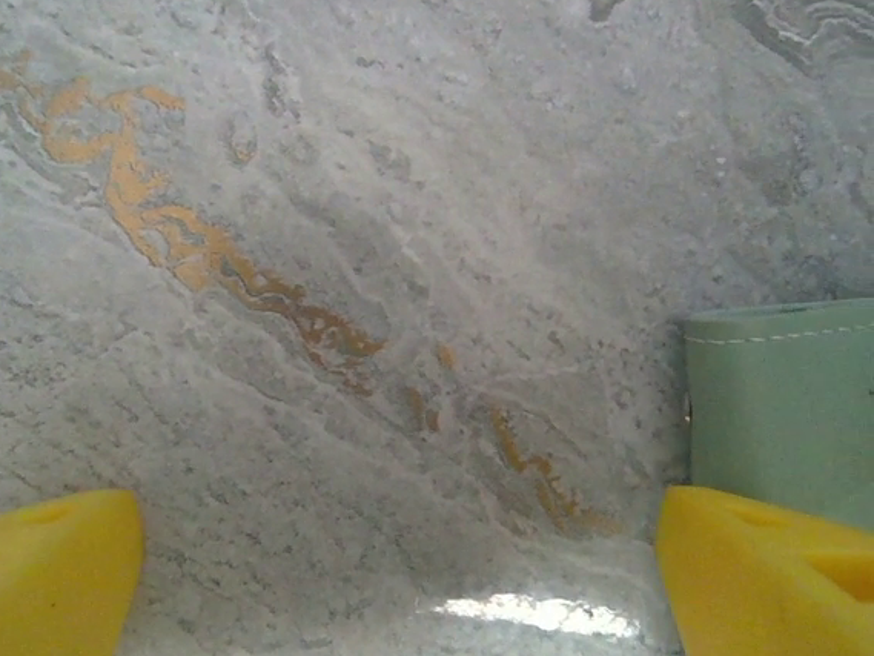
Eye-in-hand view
Work out how far left or right the flat sage-green stitched card holder @ (790, 403) is from the claw.
Right: 0.060m.
Distance from the jaw tips to the flat sage-green stitched card holder @ (790, 403) along the approach axis?
0.008m.
In the eye-in-hand camera, how far vertically is the flat sage-green stitched card holder @ (790, 403) from the gripper's approach line?
Up: 0.017m.
